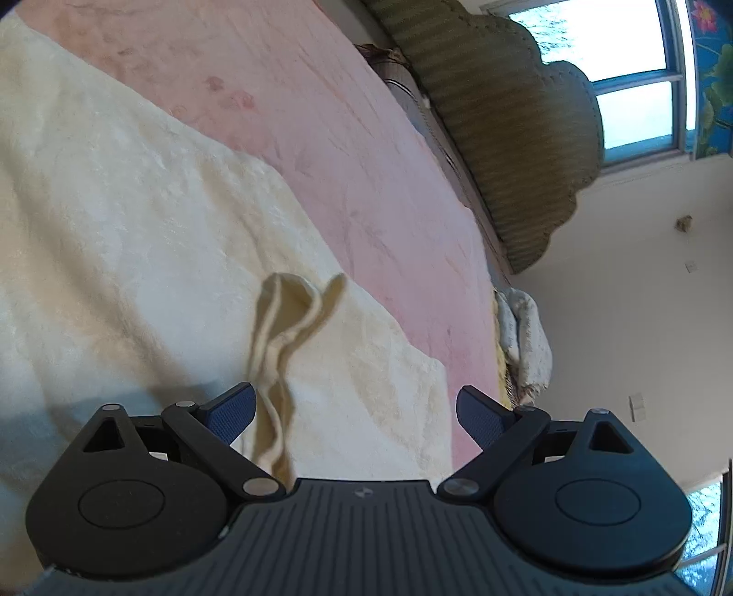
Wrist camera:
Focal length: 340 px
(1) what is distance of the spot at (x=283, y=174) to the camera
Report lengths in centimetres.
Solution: I'd say 24.5 centimetres.
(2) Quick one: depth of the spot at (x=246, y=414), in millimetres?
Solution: Estimated at 130 millimetres.
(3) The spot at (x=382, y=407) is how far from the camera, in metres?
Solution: Somewhere near 0.269 metres.
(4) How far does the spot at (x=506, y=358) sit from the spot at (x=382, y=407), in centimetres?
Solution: Somewhere around 96.2 centimetres.
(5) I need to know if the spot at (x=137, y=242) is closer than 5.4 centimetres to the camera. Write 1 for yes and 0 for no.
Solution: 0
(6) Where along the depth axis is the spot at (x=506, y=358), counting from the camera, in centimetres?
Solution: About 109.5 centimetres from the camera.
